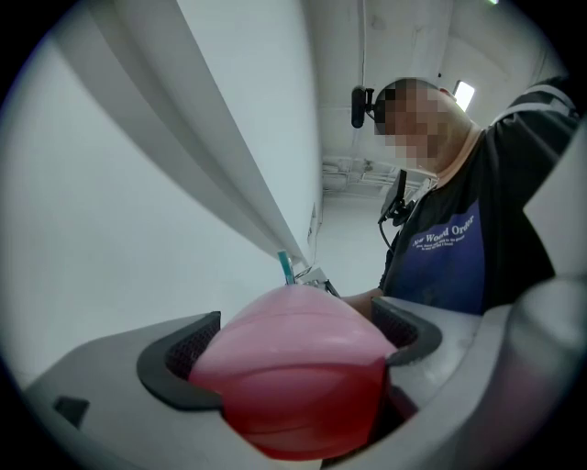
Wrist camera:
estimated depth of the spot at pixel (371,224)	2.6 meters
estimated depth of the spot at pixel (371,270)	2.3 meters
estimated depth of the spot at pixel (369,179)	2.4 meters
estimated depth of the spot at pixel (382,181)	2.3 meters
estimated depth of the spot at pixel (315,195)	1.9 meters
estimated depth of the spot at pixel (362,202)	2.8 meters
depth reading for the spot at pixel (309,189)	1.4 meters
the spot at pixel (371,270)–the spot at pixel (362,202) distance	1.4 meters
